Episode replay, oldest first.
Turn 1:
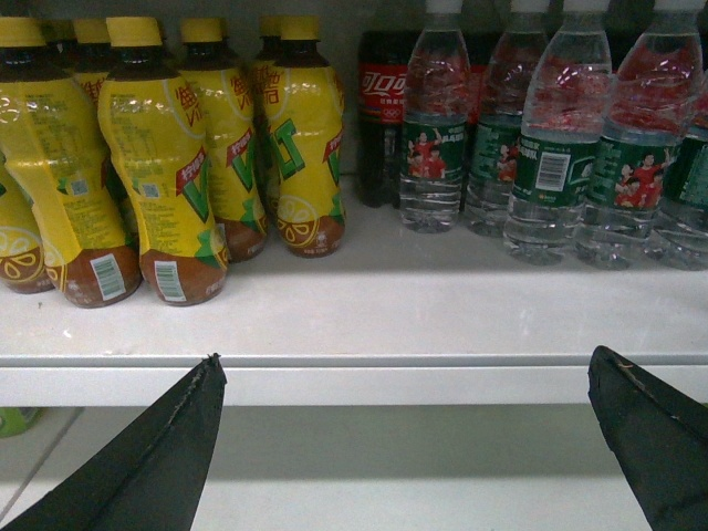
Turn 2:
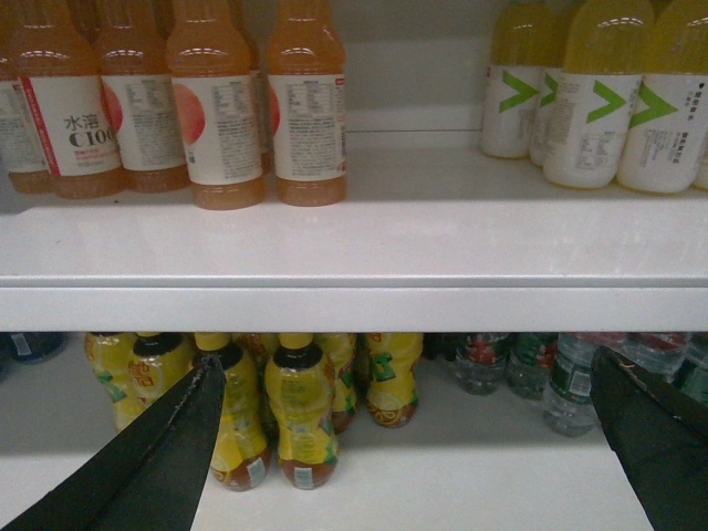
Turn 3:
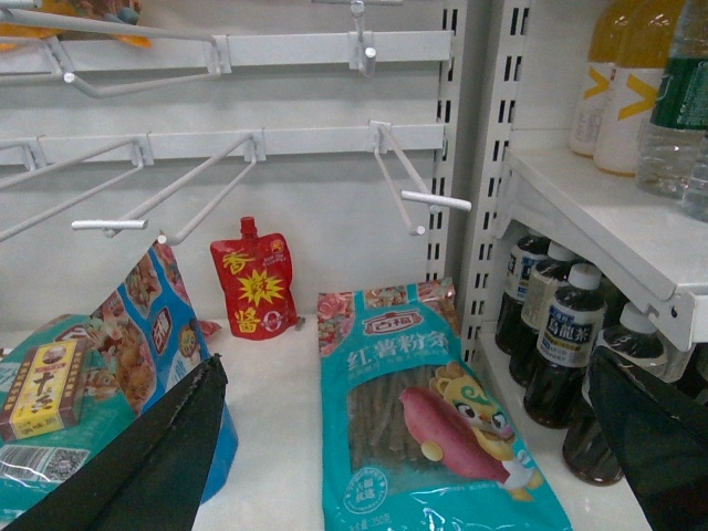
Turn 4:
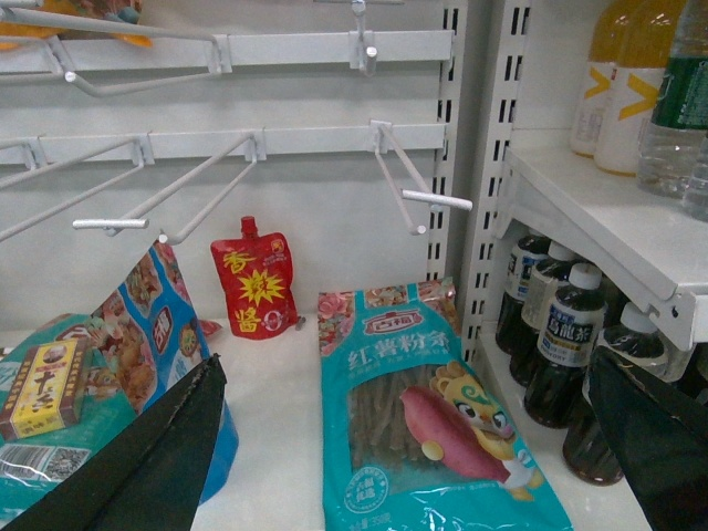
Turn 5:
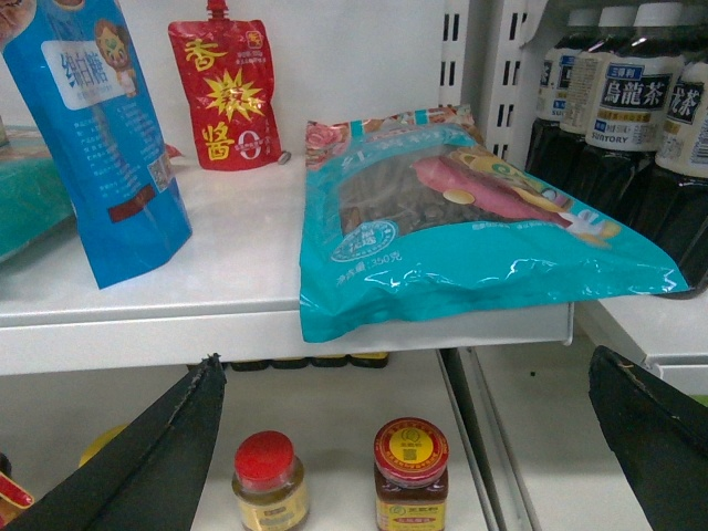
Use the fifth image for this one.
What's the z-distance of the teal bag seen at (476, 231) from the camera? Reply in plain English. As far as I can tell, the teal bag seen at (476, 231) is 25.1 centimeters from the camera.
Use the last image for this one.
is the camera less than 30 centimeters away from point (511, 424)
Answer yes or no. No
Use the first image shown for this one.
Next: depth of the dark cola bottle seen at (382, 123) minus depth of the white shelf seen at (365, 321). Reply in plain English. The front-to-back separation from the white shelf seen at (365, 321) back to the dark cola bottle seen at (382, 123) is 12.8 centimeters.
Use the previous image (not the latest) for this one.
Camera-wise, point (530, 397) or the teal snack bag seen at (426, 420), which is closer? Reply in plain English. Between point (530, 397) and the teal snack bag seen at (426, 420), the one that comes first in depth is the teal snack bag seen at (426, 420).
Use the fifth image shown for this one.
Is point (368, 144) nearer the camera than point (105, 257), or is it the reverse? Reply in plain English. Of point (105, 257) and point (368, 144), the one nearer the lens is point (105, 257).
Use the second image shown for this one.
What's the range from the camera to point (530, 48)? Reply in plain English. Point (530, 48) appears at a camera distance of 45.0 centimeters.
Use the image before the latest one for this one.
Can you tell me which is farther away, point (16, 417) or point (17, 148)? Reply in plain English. Between point (17, 148) and point (16, 417), the one that lies farther from the camera is point (17, 148).
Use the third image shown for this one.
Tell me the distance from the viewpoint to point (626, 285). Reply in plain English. Relative to the camera, point (626, 285) sits at a depth of 32.1 centimeters.
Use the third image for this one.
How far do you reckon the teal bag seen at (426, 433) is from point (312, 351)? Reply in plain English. Between the teal bag seen at (426, 433) and point (312, 351), the distance is 22.8 centimeters.
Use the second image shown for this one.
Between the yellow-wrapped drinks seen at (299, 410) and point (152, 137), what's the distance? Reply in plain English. The vector from the yellow-wrapped drinks seen at (299, 410) to point (152, 137) has a length of 28.0 centimeters.
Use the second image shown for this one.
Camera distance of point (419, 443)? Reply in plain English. Point (419, 443) appears at a camera distance of 53.0 centimeters.
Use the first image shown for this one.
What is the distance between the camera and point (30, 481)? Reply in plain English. The camera sees point (30, 481) at a depth of 49.2 centimeters.
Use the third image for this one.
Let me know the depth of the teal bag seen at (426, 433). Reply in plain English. The camera's distance to the teal bag seen at (426, 433) comes out to 41.5 centimeters.
